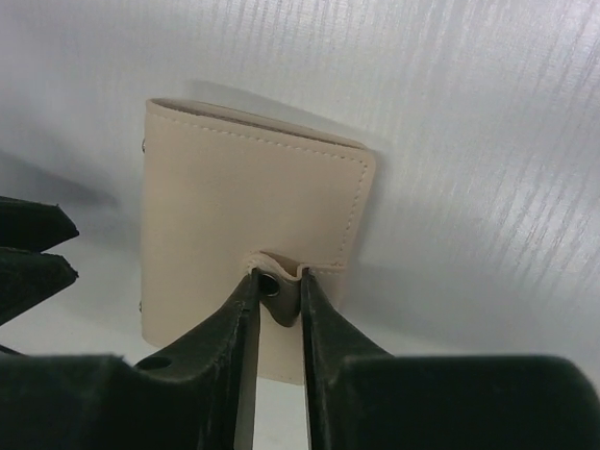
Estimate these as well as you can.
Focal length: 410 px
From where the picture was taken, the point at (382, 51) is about 12.7 centimeters away.
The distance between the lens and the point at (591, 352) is 14.2 centimeters.
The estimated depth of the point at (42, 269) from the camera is 13.3 centimeters.
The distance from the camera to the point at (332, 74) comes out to 13.3 centimeters.
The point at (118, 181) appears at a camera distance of 17.1 centimeters.
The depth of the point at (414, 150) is 13.4 centimeters.
